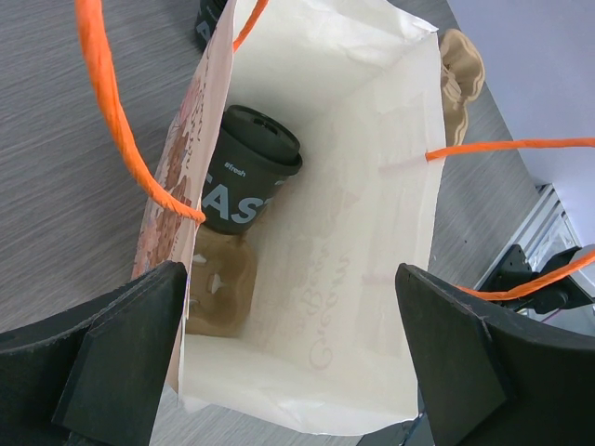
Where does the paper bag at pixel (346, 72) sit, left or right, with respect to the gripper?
Right.
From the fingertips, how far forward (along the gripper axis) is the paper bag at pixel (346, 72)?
Roughly 16.3 cm.
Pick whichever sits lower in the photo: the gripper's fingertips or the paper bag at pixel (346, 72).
The gripper's fingertips.
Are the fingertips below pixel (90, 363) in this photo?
No.
